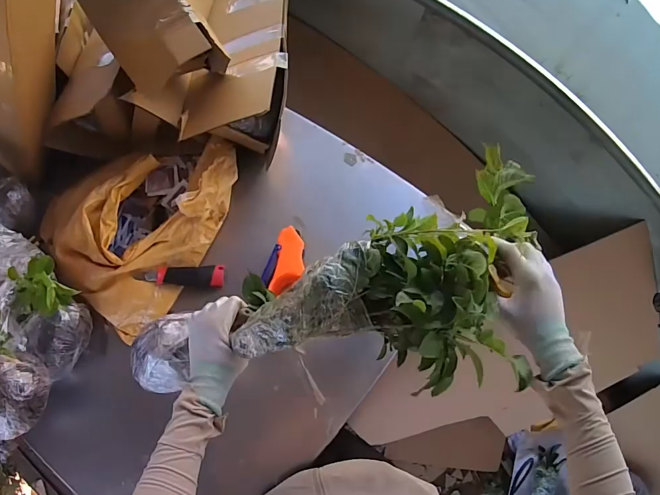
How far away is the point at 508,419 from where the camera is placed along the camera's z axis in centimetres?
136.3

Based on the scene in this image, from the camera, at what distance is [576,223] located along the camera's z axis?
0.955 metres

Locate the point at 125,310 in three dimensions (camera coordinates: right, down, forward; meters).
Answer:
(-0.376, 0.106, 0.679)

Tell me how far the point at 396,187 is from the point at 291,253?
262 millimetres

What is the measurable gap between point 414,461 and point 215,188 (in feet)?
4.051

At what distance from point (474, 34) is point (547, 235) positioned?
566 millimetres

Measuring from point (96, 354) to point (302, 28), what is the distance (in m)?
1.048

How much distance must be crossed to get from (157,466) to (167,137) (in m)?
0.641

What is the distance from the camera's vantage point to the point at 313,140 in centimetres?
84.7

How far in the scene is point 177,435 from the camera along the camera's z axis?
0.415 metres

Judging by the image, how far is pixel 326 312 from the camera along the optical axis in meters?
0.443

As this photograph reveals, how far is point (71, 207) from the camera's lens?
0.738 metres

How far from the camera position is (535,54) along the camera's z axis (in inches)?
60.85

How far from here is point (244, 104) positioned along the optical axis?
635 millimetres

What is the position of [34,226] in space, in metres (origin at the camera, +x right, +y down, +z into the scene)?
(-0.647, -0.076, 0.733)

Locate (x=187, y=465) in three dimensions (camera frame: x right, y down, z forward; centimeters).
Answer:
(-16.4, 24.9, 40.2)

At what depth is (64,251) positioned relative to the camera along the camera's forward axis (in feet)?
2.066

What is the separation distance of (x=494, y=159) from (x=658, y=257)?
59.8 centimetres
